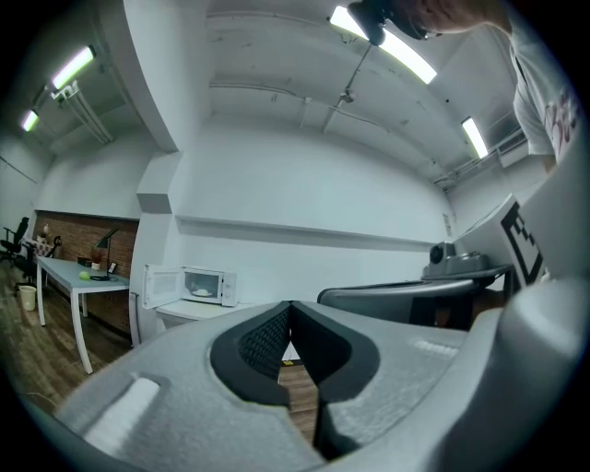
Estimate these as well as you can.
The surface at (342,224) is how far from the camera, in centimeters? I'd estimate 151.5 centimeters.
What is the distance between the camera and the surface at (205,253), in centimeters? Close to 124.6 centimeters.
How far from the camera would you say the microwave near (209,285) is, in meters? The camera is 1.086 meters from the microwave near (209,285).
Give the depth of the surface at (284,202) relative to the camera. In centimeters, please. Roughly 140.9 centimeters.
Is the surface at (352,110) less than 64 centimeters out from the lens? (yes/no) No.
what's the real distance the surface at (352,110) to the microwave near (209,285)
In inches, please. Just about 109.6 inches.
